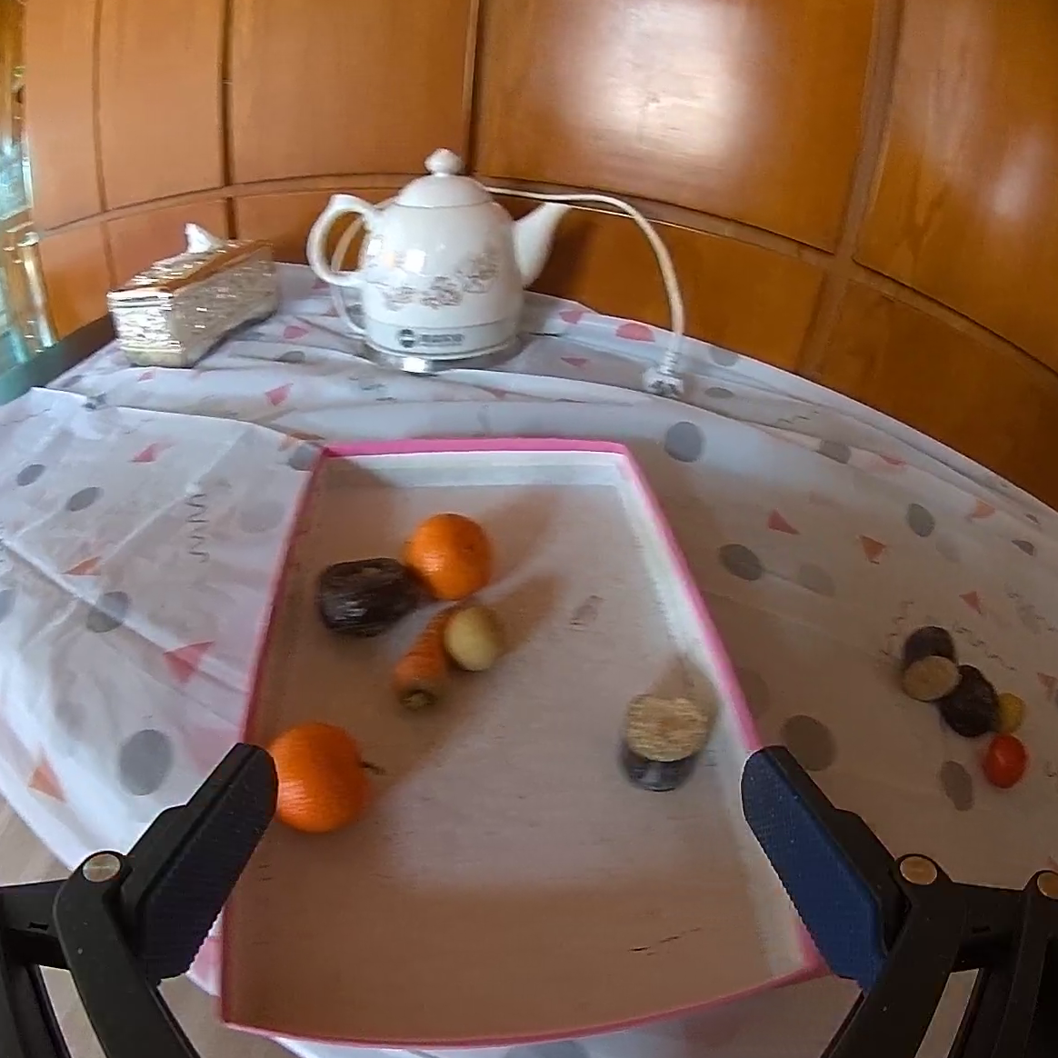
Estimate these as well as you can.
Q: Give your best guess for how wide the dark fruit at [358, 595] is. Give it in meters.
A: 0.046m, roughly.
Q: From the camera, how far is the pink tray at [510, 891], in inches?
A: About 6.9in from the camera.
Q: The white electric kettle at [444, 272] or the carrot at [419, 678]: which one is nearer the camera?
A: The carrot, I think.
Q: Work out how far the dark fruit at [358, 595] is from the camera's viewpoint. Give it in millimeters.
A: Depth: 230mm.
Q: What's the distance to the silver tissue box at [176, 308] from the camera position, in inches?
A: Roughly 17.1in from the viewpoint.
